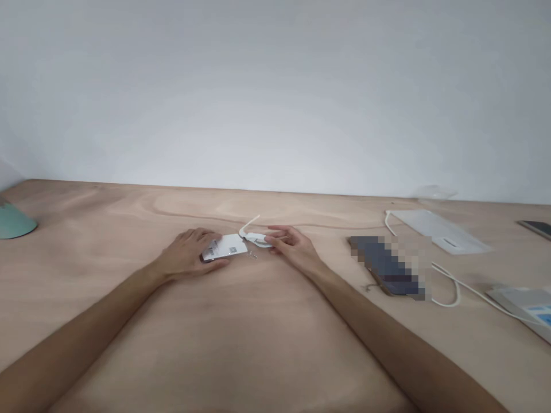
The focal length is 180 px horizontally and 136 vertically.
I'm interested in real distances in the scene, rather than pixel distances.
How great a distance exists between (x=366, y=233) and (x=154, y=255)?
0.519m

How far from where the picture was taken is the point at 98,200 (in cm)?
39.9

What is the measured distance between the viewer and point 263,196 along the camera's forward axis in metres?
0.604

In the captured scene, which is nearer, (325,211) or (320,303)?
(320,303)

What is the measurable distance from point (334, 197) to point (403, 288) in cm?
38.3

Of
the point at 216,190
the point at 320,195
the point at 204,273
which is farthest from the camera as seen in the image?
the point at 320,195

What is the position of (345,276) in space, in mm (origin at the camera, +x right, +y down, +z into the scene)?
(136, 188, 410)

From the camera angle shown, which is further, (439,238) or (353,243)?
(439,238)

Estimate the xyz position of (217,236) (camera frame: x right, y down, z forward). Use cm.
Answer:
(-12.7, 8.7, 37.8)

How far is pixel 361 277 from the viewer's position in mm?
414

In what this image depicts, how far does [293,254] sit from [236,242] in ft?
0.398

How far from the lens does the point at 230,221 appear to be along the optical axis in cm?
45.7

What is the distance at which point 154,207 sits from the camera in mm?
430

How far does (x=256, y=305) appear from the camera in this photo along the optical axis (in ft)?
0.981

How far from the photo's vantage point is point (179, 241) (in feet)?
1.038

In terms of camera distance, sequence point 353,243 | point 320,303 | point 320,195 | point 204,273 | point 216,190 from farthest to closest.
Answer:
point 320,195 → point 216,190 → point 353,243 → point 320,303 → point 204,273

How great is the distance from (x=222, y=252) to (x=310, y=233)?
0.237m

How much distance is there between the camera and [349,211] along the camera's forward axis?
2.052 ft

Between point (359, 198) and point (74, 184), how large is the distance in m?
0.952

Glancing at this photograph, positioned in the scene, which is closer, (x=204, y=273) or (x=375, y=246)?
(x=204, y=273)

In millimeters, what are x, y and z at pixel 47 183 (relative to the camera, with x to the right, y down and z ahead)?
(-692, -96, 409)

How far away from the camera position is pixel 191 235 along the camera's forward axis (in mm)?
327

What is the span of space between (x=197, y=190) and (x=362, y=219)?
0.509 m
